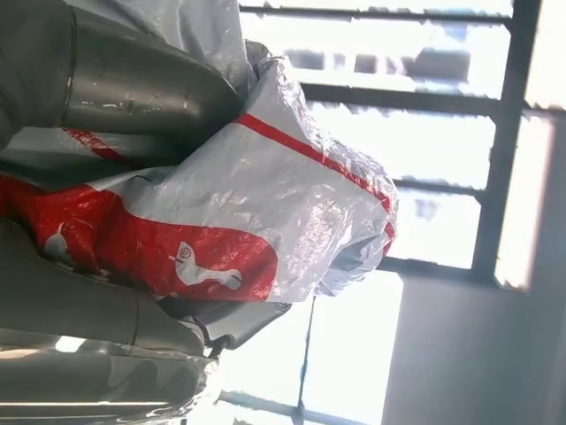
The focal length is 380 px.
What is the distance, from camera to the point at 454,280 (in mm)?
2483

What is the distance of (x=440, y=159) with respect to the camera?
8.033 feet

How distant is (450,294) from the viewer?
2.493 metres

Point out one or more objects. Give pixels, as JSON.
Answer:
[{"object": "package", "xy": [256, 204]}]

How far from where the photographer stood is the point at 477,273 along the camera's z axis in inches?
96.53

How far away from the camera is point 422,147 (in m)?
2.464

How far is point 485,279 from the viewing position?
244.1 centimetres

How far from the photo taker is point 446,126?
2.429 meters

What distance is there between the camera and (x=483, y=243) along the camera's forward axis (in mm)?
2433
